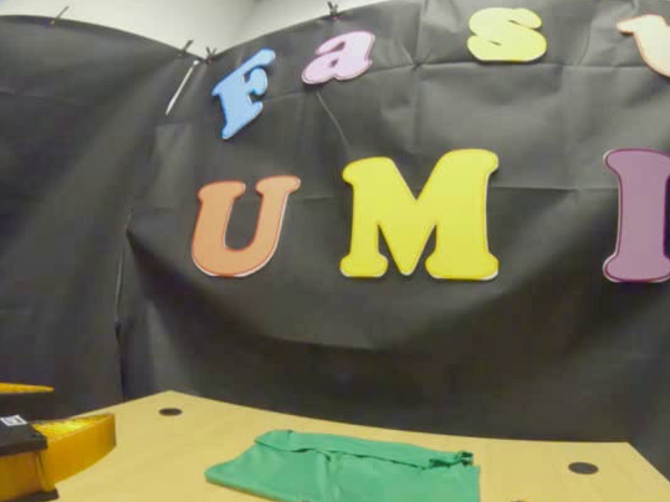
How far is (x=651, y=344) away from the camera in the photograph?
21.53 inches

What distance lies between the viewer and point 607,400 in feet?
1.90

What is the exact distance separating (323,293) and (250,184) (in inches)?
16.58

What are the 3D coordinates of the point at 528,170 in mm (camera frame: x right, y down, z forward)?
(371, -199, 719)

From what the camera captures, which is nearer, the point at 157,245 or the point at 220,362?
the point at 220,362

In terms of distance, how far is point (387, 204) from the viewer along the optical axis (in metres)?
0.86

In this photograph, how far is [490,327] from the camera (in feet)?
2.31

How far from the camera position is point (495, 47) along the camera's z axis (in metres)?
0.84

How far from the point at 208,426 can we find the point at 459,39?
120.6cm

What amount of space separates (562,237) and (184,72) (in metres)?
1.52

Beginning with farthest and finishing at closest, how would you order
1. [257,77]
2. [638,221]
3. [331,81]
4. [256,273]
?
[257,77] → [331,81] → [256,273] → [638,221]

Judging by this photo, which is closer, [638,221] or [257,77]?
[638,221]

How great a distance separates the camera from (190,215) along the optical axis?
42.98 inches

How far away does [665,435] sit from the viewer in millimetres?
477

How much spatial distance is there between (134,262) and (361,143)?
75.1cm

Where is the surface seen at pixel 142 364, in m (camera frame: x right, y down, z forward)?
(-0.593, 0.341, 1.052)

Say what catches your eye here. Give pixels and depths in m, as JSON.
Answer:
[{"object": "shirt", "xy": [351, 479], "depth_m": 0.492}]

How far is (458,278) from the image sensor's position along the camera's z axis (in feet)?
2.44
